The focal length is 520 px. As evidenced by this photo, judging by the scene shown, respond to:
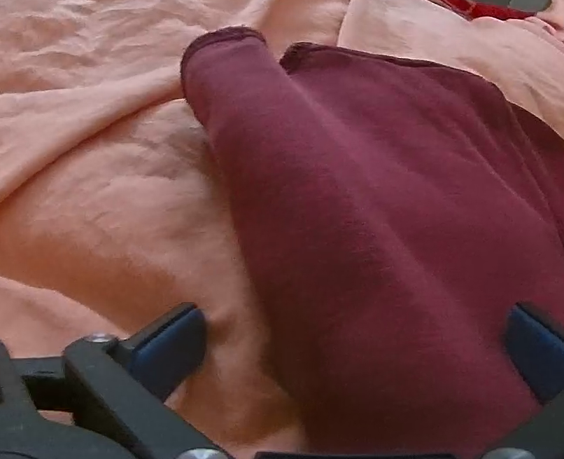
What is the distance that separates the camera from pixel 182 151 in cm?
23.0

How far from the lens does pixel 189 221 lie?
0.19 m

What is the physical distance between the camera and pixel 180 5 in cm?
34.5

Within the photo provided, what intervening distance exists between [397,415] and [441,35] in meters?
0.45

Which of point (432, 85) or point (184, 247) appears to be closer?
point (184, 247)

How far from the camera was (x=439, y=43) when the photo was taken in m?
0.46

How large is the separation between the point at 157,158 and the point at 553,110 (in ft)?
1.13

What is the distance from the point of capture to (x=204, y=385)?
148 mm

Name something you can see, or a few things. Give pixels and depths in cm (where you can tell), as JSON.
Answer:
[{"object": "maroon garment", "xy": [350, 193]}, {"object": "peach bedsheet", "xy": [0, 123], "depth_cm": 21.1}]

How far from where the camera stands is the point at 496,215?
0.19m

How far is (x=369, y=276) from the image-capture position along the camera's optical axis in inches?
5.79

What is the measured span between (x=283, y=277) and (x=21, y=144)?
0.13m

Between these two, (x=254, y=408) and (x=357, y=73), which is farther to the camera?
(x=357, y=73)

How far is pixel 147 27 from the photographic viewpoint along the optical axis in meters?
0.31

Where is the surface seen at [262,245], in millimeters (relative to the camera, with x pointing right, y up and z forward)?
(-6, -5, 166)

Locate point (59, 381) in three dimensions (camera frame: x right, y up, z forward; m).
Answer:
(-0.043, -0.029, 0.091)

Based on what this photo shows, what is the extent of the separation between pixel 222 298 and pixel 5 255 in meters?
0.08
